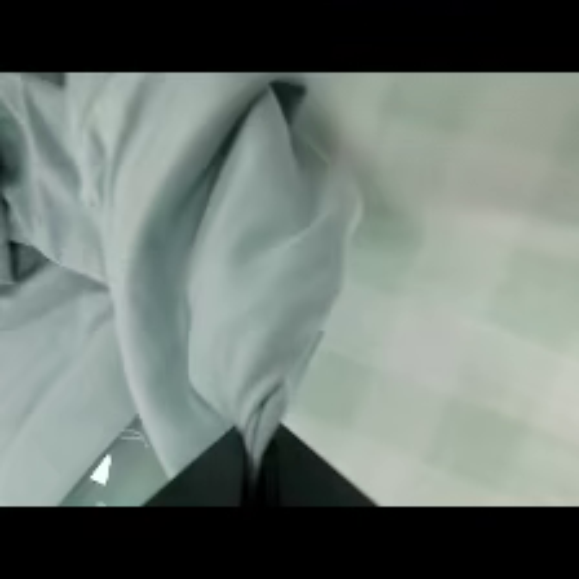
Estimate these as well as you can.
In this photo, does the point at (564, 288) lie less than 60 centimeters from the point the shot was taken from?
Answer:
Yes
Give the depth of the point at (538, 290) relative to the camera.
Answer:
26.7 centimeters
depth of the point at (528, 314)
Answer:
27.1 centimeters
